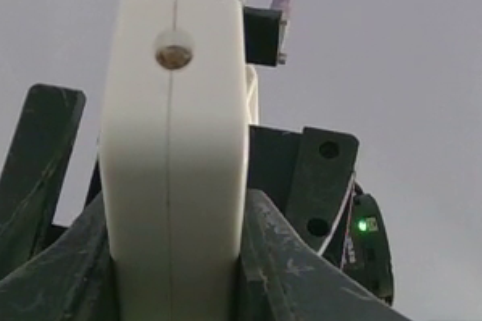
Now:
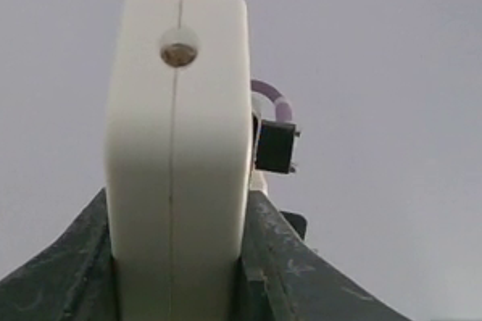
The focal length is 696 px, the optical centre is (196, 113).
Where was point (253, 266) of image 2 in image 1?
on the gripper
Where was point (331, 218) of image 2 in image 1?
[403, 114]
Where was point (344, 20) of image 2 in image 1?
out of view
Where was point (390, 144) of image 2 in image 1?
[471, 35]
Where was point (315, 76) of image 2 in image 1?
out of view
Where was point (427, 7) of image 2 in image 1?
out of view
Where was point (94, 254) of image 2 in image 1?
on the gripper
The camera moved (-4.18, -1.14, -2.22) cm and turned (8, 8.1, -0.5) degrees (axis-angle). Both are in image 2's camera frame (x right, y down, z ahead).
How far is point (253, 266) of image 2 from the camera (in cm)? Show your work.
Same point in image 1: it moves with the camera, so can't triangulate
Estimated depth ≈ 10.3 cm
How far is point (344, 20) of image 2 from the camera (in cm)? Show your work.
Same point in image 1: out of view, so can't triangulate
Estimated depth ≈ 89.3 cm
